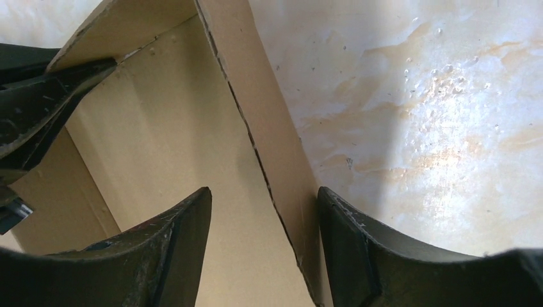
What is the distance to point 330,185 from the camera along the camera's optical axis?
0.159 meters

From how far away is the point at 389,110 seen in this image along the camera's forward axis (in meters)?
0.137

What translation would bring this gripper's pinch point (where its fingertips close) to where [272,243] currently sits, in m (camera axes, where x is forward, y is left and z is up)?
(0.036, -0.004, -0.038)

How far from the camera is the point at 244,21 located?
0.140 meters

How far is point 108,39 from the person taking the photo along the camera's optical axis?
0.435 feet

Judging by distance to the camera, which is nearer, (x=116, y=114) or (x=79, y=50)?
(x=79, y=50)

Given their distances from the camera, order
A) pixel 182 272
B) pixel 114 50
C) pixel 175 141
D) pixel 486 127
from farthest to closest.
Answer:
pixel 175 141 > pixel 114 50 > pixel 486 127 > pixel 182 272

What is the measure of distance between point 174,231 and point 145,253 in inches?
0.81

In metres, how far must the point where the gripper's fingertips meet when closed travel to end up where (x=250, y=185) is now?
0.030

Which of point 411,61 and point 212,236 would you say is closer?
point 411,61

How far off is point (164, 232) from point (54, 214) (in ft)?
0.594

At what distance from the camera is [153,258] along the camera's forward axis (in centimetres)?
7.5

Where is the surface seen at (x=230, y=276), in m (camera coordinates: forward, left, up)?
(0.207, 0.031, -0.091)

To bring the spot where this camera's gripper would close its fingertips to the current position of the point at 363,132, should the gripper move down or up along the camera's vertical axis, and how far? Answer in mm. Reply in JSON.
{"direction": "up", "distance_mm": 33}

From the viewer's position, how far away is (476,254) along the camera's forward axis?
5.61 inches

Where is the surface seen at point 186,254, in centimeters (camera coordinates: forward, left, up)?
(10.4, 3.2, -3.7)

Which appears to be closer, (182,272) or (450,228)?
(182,272)

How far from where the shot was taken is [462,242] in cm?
14.2

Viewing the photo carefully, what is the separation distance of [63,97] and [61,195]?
0.125 m

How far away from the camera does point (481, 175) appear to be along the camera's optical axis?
13.1 centimetres

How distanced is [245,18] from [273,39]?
18 millimetres

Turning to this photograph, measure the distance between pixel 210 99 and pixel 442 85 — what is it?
123 mm

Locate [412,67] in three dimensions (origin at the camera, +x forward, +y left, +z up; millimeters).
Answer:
(128, -65, 41)

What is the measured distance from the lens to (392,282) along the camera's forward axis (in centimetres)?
6.2

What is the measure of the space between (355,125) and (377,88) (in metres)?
0.021

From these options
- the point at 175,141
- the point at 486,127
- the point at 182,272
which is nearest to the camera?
the point at 182,272

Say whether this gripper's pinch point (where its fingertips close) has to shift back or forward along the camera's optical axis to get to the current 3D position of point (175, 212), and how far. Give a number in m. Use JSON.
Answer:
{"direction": "back", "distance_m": 0.045}
